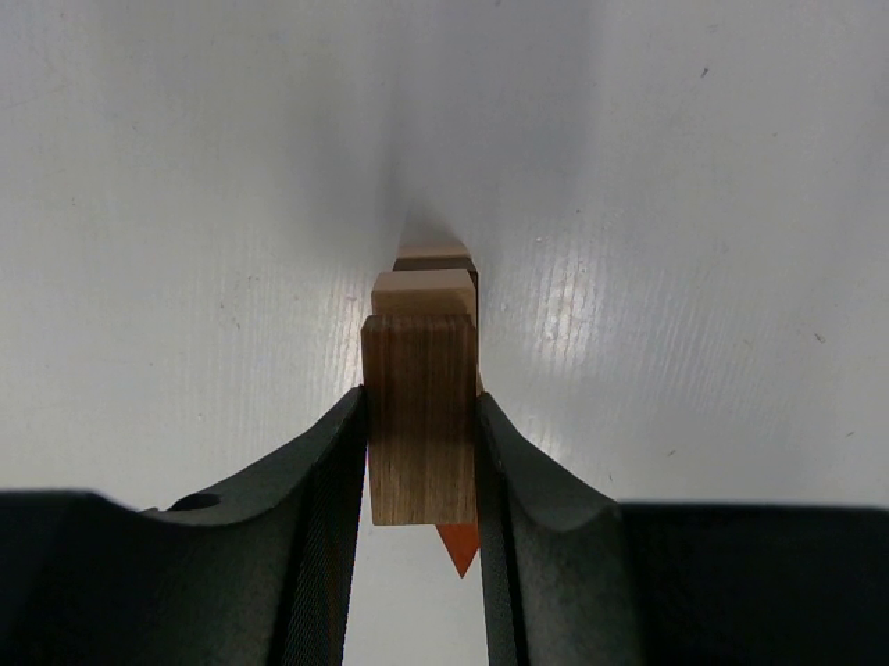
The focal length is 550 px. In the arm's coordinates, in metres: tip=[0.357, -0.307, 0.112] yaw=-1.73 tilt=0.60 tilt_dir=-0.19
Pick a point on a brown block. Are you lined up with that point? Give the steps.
Brown block: pixel (418, 357)
Spot straight below the gripper: (420, 401)
Error right in the image: about 0.000 m
Error up in the image: about 0.014 m
Image right, in the arm's axes = (cos(yaw), sin(yaw)) = (cos(-1.73), sin(-1.73)) = (-0.159, -0.987)
Image up, in the arm's axes = (-sin(yaw), cos(yaw)) = (0.987, -0.159)
Move = error right * image right + error up * image up = 0.000 * (-0.159, -0.987) + 0.014 * (0.987, -0.159) = (0.014, -0.002) m
Target = tip + move = (0.357, -0.307) + (0.014, -0.002) = (0.371, -0.309) m
Distance to move = sqrt(0.014^2 + (-0.002)^2) = 0.014 m
Lined up (within 0.02 m)? 0.014 < 0.02, so yes
